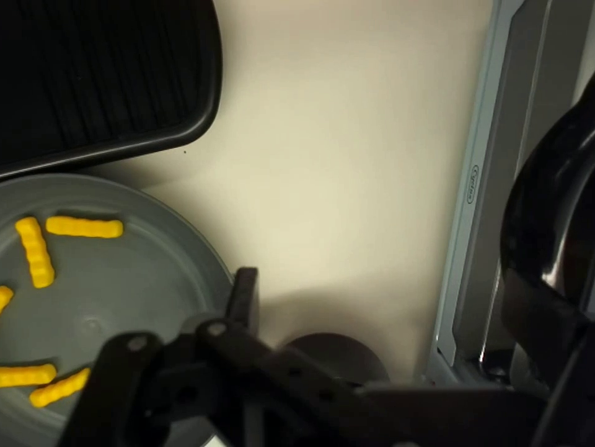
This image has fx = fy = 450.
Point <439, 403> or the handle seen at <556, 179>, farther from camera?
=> The handle seen at <556, 179> is further.
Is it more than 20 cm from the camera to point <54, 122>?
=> yes
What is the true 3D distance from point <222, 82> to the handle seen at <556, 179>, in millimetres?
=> Straight line: 221 mm.
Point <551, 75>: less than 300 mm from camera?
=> yes
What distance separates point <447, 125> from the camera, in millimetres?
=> I'd estimate 349 mm.
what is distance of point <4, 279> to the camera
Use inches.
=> Depth: 14.0 in.
